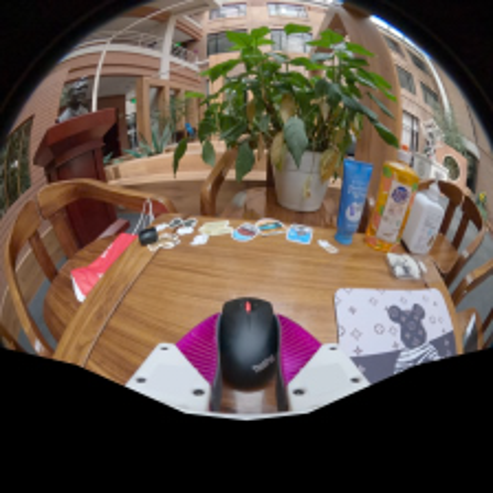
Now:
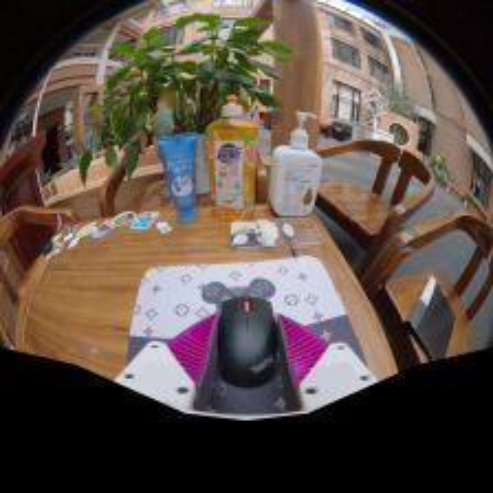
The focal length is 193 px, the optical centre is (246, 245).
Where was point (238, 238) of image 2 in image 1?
[398, 269]
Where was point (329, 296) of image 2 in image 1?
[446, 318]
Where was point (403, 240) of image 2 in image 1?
[467, 282]
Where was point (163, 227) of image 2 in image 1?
[328, 247]
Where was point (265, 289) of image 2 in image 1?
[420, 312]
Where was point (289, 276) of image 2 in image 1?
[429, 303]
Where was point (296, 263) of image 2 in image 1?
[430, 293]
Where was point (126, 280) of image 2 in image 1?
[313, 299]
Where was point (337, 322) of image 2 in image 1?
[450, 335]
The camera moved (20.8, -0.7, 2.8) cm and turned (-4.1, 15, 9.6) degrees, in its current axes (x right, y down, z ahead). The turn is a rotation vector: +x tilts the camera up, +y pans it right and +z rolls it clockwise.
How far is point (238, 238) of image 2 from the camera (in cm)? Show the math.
Match in image 1: (398, 269)
Lens distortion: too large to triangulate
Depth by eye ≈ 29.5 cm
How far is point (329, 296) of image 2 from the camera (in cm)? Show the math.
Match in image 1: (446, 318)
Lens distortion: too large to triangulate
Depth by eye ≈ 22.2 cm
